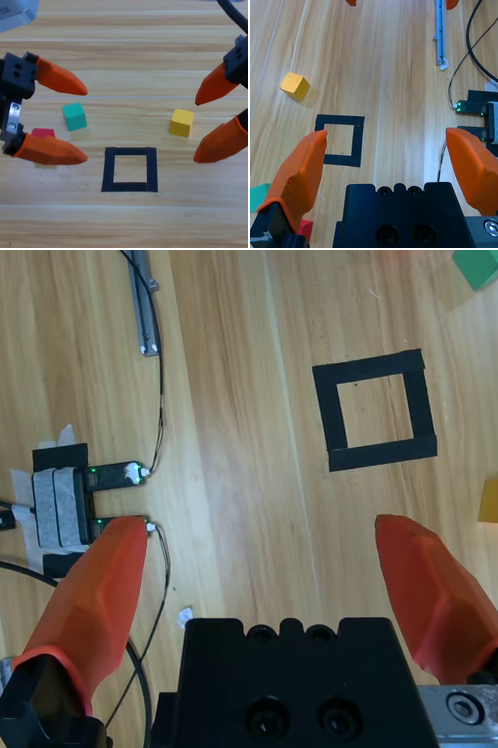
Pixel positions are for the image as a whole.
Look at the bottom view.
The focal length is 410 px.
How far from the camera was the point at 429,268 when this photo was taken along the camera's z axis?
386mm

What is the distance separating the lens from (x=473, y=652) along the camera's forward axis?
9.5 centimetres

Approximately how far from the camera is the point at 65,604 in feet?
0.32

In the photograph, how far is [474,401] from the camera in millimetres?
383

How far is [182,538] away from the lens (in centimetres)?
39.2

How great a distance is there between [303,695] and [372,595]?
341mm

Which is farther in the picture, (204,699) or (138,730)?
(138,730)

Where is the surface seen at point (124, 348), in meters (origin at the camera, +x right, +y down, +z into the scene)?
(-0.122, -0.147, 0.397)

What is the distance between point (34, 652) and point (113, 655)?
0.083ft

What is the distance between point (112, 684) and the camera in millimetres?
392

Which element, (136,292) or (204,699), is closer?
(204,699)

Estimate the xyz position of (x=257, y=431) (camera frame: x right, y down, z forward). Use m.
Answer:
(0.007, -0.065, 0.391)

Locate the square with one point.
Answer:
(331, 417)

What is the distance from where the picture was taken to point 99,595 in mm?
101

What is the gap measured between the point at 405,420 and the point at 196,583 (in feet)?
0.83

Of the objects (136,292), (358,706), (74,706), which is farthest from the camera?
(136,292)

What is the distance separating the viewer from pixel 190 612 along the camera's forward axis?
0.39 metres

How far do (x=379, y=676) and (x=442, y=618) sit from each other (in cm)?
4.4
